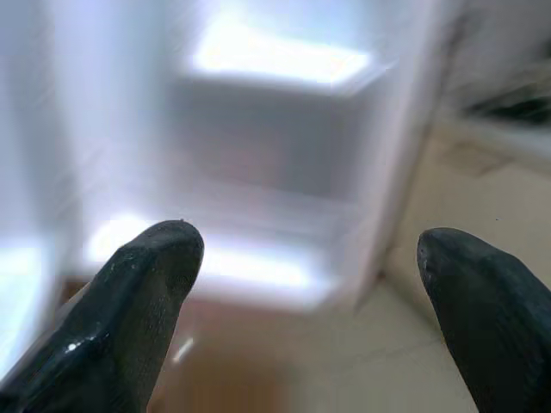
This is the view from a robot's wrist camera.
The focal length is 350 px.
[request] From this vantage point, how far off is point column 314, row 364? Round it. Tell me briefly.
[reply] Estimated at 85 cm.
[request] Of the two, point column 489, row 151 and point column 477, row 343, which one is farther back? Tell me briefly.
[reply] The farther one is point column 489, row 151.
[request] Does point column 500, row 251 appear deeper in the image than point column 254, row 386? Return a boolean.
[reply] False
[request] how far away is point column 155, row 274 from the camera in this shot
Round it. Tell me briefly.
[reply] The camera is 7 cm from point column 155, row 274.
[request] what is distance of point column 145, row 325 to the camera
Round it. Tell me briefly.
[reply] Looks like 7 cm.
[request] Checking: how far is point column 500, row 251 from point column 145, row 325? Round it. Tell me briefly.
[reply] Straight line: 8 cm.
